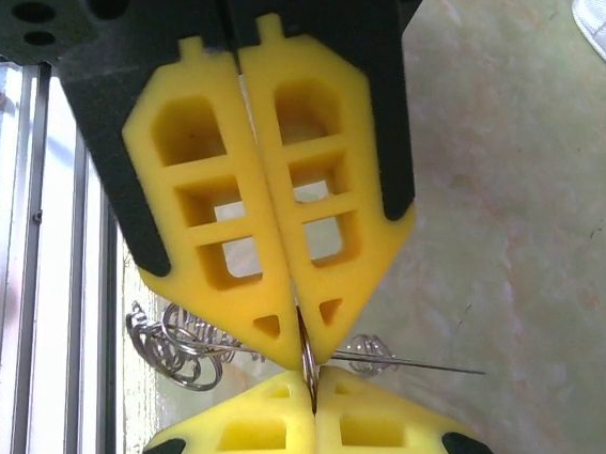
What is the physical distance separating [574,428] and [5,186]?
0.408 metres

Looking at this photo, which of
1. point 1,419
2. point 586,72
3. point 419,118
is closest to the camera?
point 1,419

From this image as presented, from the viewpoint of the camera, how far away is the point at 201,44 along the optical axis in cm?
6.3

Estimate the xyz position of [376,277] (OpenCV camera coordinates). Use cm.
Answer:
(1.4, 1.0, 7.9)

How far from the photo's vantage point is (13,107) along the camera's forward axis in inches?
11.81

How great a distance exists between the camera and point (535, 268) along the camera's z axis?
28.8 centimetres

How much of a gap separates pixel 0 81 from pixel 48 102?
3.9 cm

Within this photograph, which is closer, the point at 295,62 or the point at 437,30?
the point at 295,62

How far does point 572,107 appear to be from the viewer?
32.7cm

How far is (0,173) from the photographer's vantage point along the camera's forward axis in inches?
11.27

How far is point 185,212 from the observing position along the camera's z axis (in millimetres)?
72

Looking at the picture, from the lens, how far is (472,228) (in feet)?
0.965

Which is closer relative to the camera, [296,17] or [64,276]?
[296,17]

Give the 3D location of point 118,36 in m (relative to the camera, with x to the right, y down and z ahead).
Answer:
(-0.028, -0.028, 0.062)

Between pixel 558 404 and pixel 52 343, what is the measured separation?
324mm

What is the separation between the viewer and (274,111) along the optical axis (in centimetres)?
6.7

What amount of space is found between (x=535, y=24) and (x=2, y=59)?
425 millimetres
